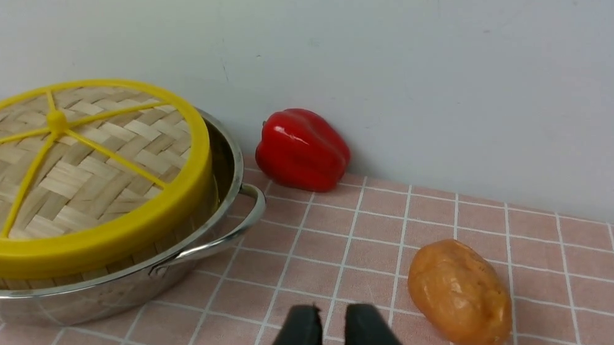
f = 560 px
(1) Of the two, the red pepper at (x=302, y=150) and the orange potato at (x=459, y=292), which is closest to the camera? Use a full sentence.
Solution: The nearer to the camera, of the red pepper at (x=302, y=150) and the orange potato at (x=459, y=292), is the orange potato.
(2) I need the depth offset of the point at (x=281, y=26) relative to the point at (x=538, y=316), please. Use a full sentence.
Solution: The additional distance from the camera to the point at (x=281, y=26), beyond the point at (x=538, y=316), is 8.7 centimeters.
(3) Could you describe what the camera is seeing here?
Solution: A tiled surface with pale grout lines meets a plain, light-coloured wall. On the left is a metal pot with a handle, topped by a woven disc with a yellow rim and yellow spokes. A shiny red pepper-like item sits near the wall, and a lumpy orange-brown item rests on the tiles to the right.
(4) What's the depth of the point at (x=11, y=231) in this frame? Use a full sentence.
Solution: Measured from the camera, the point at (x=11, y=231) is 38.3 centimeters away.
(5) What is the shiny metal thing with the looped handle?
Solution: It is a metal pot or similar pan.
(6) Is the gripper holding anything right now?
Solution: No, nothing visible.
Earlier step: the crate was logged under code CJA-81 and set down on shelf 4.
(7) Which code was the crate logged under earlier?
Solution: CJA-81
